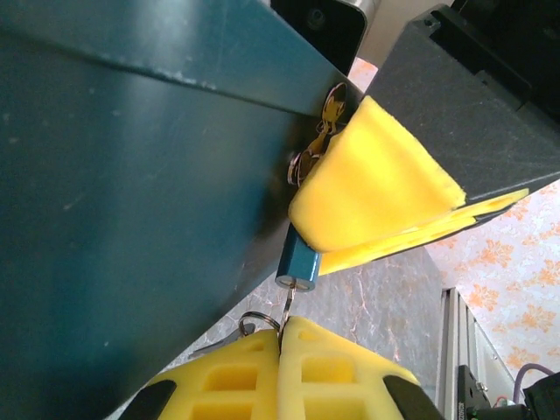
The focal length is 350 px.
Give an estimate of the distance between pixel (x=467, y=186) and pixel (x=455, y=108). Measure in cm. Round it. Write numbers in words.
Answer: Two centimetres.
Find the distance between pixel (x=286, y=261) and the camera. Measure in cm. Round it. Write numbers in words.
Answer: Nine centimetres.
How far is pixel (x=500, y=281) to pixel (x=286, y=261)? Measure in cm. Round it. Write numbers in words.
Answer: Seventy centimetres.
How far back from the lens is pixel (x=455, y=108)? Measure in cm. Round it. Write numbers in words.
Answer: Nine centimetres.
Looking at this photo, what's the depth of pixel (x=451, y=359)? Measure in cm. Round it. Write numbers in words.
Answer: Forty-nine centimetres.
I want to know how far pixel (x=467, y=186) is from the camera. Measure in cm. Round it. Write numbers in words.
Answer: Eight centimetres.
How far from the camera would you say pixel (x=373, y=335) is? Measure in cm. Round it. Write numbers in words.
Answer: Thirty-five centimetres.
